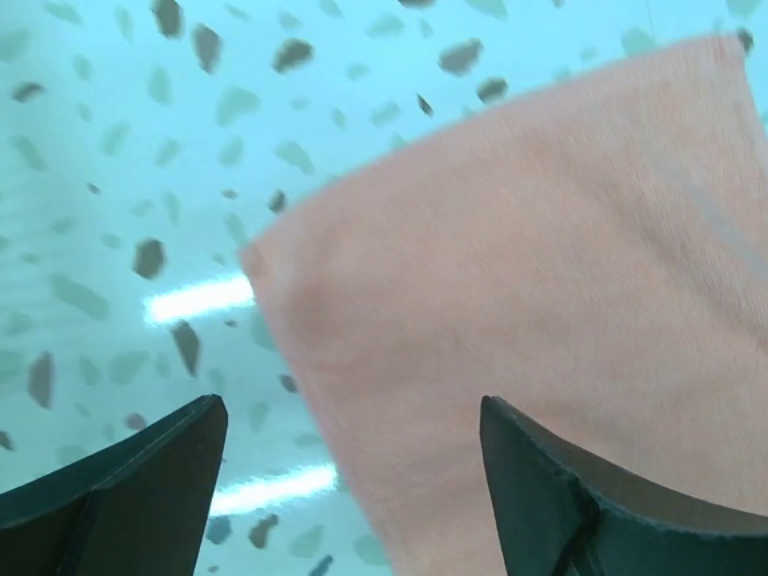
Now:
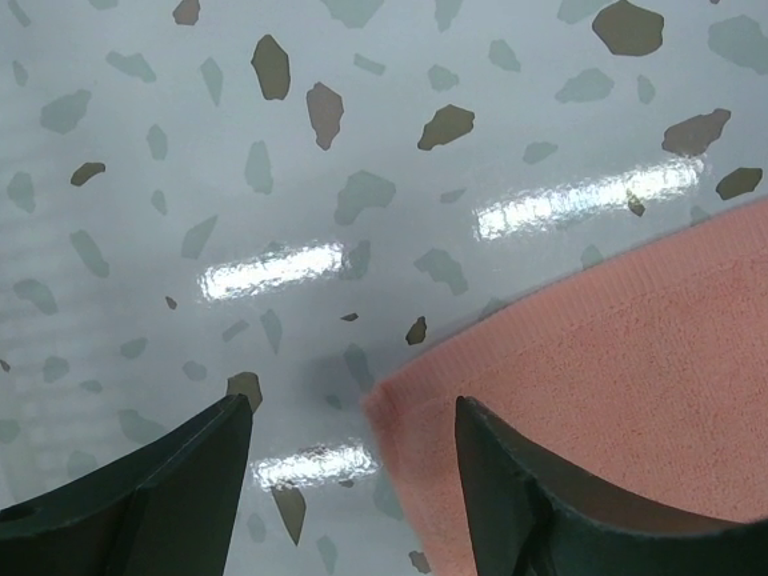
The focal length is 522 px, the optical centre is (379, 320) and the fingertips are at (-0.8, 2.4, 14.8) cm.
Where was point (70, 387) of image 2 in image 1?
[8, 260]
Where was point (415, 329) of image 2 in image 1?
[277, 200]
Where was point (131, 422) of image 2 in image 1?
[60, 285]
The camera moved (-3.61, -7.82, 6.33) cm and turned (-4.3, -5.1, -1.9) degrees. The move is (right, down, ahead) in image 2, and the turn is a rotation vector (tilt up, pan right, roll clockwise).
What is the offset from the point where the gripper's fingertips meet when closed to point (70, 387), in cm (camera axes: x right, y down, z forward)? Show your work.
In image 1: (8, 260)
Lens distortion: small
Corrected for the turn = (8, 260) rotated by (4.3, 5.1, 1.9) degrees = (73, 213)
Parallax in y = 213 - 387 = -174 px
Pixels from centre = 213 - 320 = -107 px
Depth = (focal length * move down - pixels from centre * move ahead) / parallax = (522 * (-7.82) - (-107) * 6.33) / (-174) = (-4082.04 - (-677.31)) / (-174) = -3404.73 / (-174) = 19.6 cm
Right of the camera: about -11.8 cm
Down from the camera: about 2.5 cm
Offset = (right, down, depth) - fingertips = (-11.8, 2.5, 19.6) - (-0.8, 2.4, 14.8) = (-11.0, 0.1, 4.8) cm
If I closed now, would that point be between the fingertips? no
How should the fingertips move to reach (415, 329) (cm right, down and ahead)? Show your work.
In image 1: (277, 200)
Lens distortion: small
Corrected for the turn = (277, 200) rotated by (4.3, 5.1, 1.9) degrees = (328, 157)
Parallax in y = 157 - 329 = -172 px
Pixels from centre = 157 - 320 = -163 px
Depth = (focal length * move down - pixels from centre * move ahead) / parallax = (522 * (-7.82) - (-163) * 6.33) / (-172) = (-4082.04 - (-1031.79)) / (-172) = -3050.25 / (-172) = 17.7 cm
Right of the camera = (x - centre x) * depth / focal length = (415 - 379) * 17.7 / 522 = 1.2 cm
Down from the camera = (y - centre y) * depth / focal length = (329 - 320) * 17.7 / 522 = 0.3 cm
Offset = (right, down, depth) - fingertips = (1.2, 0.3, 17.7) - (-0.8, 2.4, 14.8) = (2.0, -2.1, 2.9) cm
If I closed now, would that point be between the fingertips? no
